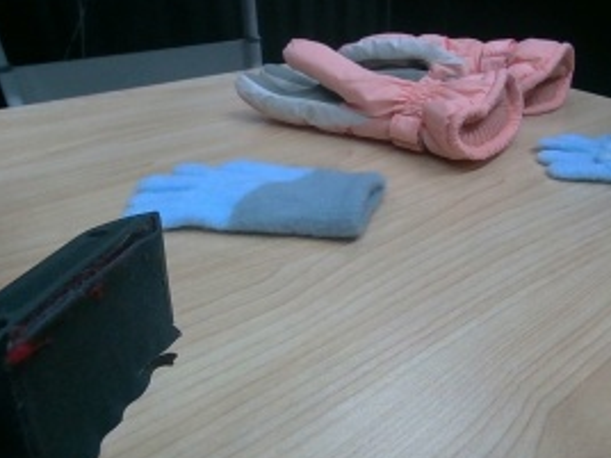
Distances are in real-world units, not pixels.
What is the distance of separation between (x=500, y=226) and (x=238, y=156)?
180 mm

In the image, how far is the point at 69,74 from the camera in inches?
57.54

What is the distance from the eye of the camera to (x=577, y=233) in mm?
238

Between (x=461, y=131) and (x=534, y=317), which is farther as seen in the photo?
(x=461, y=131)

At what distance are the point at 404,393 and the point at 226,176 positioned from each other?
0.18 meters

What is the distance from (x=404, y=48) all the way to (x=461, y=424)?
347mm

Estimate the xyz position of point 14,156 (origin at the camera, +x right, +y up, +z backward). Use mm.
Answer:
(-193, 49, -355)

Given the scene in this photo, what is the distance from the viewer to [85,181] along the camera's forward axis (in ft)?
1.03

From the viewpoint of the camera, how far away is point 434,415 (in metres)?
0.15

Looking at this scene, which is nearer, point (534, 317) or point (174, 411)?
point (174, 411)

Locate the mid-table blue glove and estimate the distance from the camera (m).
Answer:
(258, 197), 0.260 m

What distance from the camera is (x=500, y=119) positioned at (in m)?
0.33

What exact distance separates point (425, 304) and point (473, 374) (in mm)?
39

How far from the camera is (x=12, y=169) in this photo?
335 mm

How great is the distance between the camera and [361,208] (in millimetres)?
242

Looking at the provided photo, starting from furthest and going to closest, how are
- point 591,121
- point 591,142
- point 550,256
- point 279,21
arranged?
point 279,21 → point 591,121 → point 591,142 → point 550,256

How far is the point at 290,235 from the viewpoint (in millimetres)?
251

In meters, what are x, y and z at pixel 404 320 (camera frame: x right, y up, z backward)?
(0.039, -0.036, -0.192)
